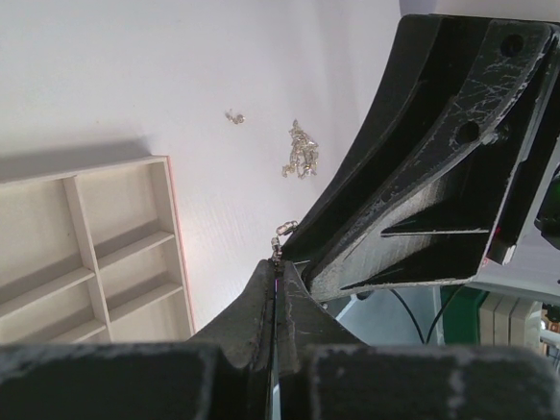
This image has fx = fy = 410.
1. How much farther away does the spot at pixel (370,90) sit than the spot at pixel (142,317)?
28.1 cm.
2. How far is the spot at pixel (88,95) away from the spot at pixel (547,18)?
32.8 cm.
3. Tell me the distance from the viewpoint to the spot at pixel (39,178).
30.1 cm.
